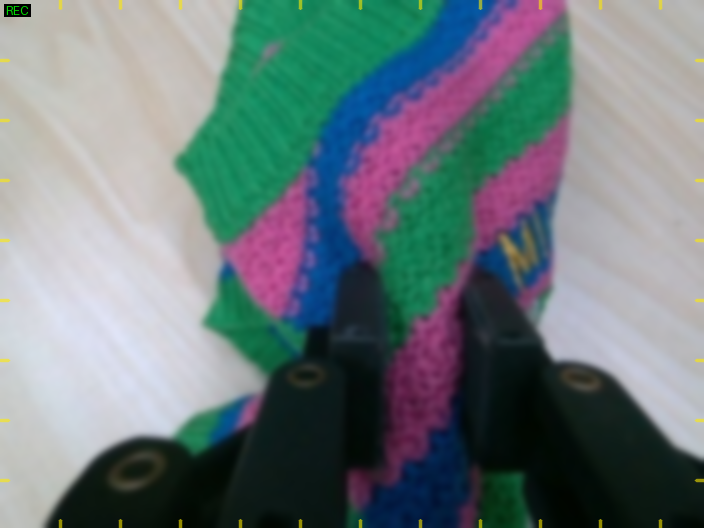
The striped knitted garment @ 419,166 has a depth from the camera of 3.6in.
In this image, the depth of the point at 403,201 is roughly 3.5in.
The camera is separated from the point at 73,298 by 7.1in.
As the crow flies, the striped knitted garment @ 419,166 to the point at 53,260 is 6.2in.
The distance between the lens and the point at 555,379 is 2.7in.
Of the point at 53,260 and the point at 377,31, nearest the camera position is the point at 377,31.
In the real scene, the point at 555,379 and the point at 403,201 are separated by 1.6in, point to point.
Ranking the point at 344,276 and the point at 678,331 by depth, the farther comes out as the point at 678,331.
